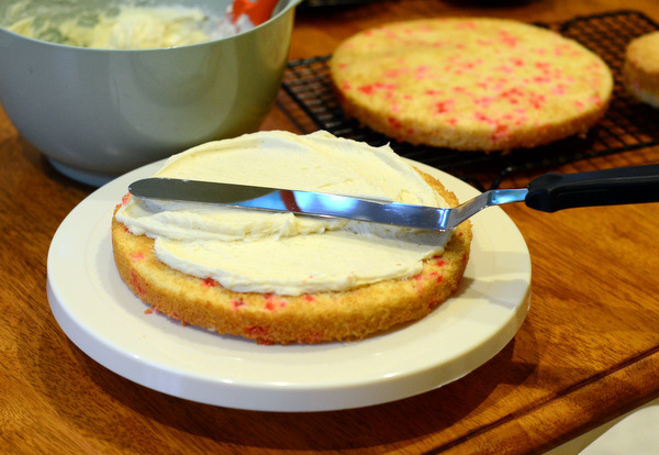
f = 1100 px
**Question:** When you look at this picture and think about how far things are from the camera, which would you say is nearer, the round white plate located at 291,364 or the cake on cooling rack located at 470,84?
**Answer:** the round white plate

**Question:** So how long's the round white plate located at 291,364? A rough figure will do.
**Answer:** 0.25 m

**Question:** For the log: distance between the frosting on cake located at 288,236 and the metal blade located at 291,202? A rough figure will do.
**Answer:** 0.02 m

**Question:** If you measured the longest edge of the frosting on cake located at 288,236 and of the cake on cooling rack located at 470,84, which would be greater?
**Answer:** the cake on cooling rack

**Question:** How far from the camera would you say the metal blade located at 291,202 is? A rough figure will do.
**Answer:** 0.64 m

